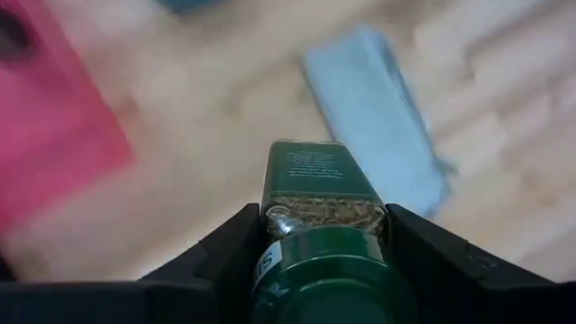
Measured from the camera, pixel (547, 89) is 37.5 centimeters away.
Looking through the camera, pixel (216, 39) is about 34.6 centimeters away.
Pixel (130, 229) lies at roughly 34.2 centimeters from the camera.
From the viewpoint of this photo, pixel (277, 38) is 35.1 centimeters away.
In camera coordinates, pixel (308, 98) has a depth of 35.4 centimeters.
